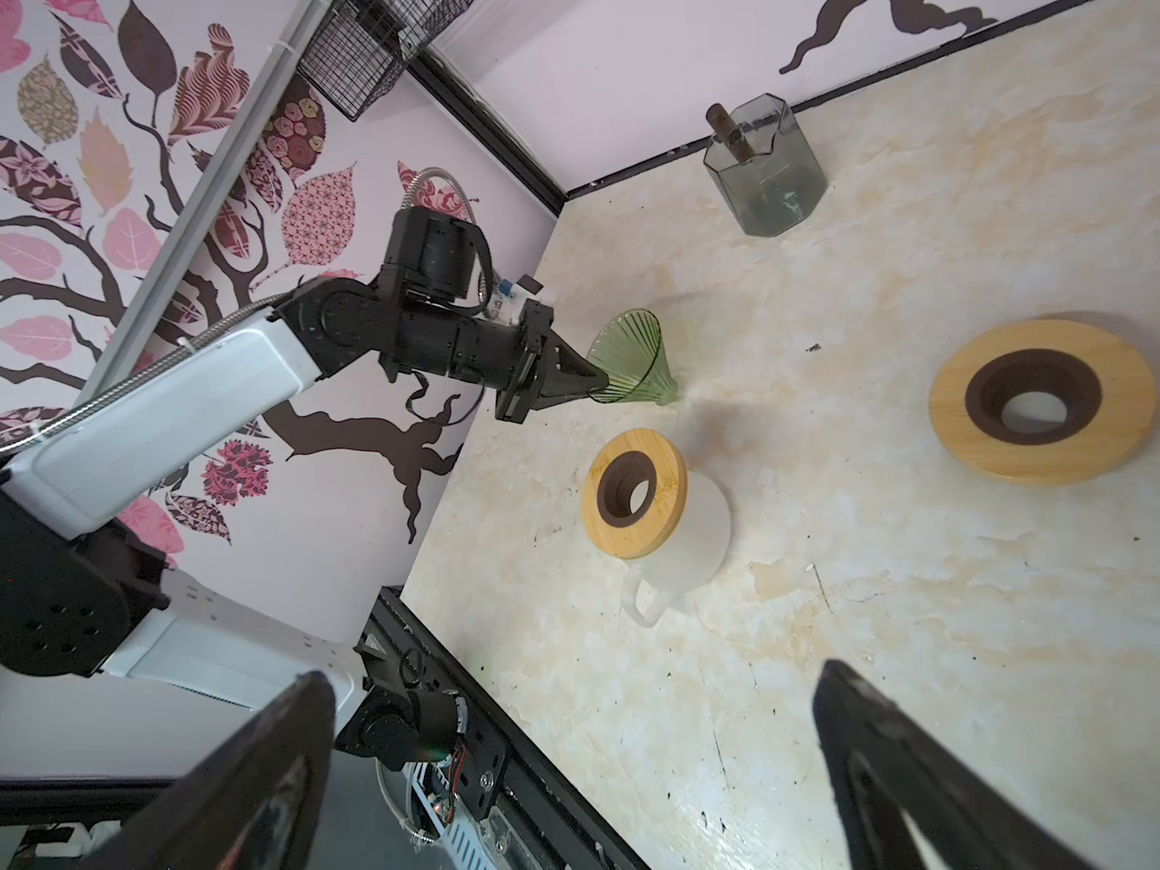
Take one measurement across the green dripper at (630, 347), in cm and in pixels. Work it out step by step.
True size ≈ 9.1 cm
Edges: (627, 311), (635, 401)
Size in pixels = sqrt((635 - 627)^2 + (401 - 311)^2) = 90 px
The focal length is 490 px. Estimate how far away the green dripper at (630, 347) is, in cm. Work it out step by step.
Depth = focal length * true size / size in pixels = 490 * 9.1 / 90 = 49.5 cm
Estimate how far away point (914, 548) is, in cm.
32.7
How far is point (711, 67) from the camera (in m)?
0.620
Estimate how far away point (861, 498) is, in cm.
36.2
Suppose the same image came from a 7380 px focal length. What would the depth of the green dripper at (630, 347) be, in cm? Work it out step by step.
Depth = focal length * true size / size in pixels = 7380 * 9.1 / 90 = 746.2 cm
